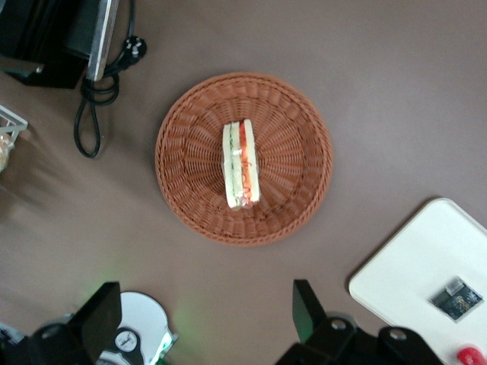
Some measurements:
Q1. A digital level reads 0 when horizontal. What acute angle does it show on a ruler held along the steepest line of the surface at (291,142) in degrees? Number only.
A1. 6

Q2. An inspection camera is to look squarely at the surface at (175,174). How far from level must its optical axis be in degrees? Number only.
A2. 31

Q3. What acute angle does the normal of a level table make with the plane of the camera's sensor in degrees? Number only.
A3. 75

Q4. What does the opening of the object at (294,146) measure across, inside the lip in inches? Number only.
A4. 10.8

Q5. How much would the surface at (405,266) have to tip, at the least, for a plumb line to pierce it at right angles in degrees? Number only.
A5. 1

